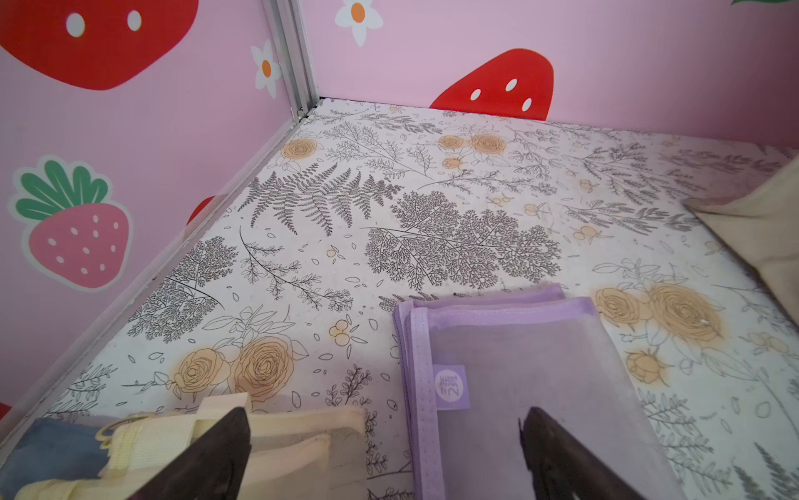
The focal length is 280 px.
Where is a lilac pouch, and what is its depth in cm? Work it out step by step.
Position in the image: (517, 356)
Opposite edges: (408, 406), (636, 398)
Size in the image = sqrt((636 - 408)^2 + (406 - 398)^2) = 228 px
Actual size ≈ 12.8 cm
Depth = focal length * actual size / size in the image = 280 * 12.8 / 228 = 15.7 cm
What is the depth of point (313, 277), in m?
0.217
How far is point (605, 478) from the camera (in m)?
0.064
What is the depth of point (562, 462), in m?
0.073
